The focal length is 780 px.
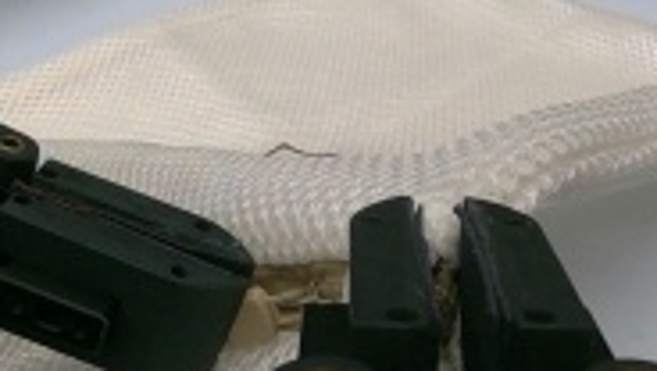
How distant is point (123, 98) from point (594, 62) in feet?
0.69

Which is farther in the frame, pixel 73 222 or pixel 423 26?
pixel 423 26

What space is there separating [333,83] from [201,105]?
57 mm

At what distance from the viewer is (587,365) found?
7.3cm

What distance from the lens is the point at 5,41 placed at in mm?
390

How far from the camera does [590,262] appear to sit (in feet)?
0.81

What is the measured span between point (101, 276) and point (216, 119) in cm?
21.4

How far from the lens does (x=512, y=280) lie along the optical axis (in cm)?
8.4

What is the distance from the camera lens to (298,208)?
0.17 meters

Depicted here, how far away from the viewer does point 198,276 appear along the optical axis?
4.67 inches

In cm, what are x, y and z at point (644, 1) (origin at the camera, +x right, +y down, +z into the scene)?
(17.1, -9.9, 41.5)

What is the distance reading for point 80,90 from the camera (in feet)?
1.14

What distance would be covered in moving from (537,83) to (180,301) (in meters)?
0.26

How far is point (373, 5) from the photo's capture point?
0.41m

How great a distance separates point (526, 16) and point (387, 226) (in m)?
0.31

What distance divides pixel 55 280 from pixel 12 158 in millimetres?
31

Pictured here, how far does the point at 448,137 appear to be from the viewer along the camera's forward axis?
0.30 meters

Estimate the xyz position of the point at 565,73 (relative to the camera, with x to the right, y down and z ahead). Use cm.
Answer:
(10.6, -5.0, 34.2)

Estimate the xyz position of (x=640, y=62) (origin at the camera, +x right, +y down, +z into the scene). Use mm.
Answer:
(141, -55, 346)
